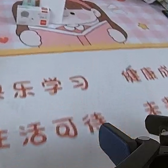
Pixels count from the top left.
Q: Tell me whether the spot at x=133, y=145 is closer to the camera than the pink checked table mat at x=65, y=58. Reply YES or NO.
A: YES
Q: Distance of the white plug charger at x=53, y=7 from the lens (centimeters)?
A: I'd estimate 36.5cm.
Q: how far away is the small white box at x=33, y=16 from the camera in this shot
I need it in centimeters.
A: Its depth is about 35.2cm.
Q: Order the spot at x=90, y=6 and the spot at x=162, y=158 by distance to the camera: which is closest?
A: It's the spot at x=162, y=158.
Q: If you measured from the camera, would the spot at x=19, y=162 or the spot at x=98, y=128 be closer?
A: The spot at x=19, y=162, it seems.
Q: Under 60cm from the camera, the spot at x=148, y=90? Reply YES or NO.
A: YES
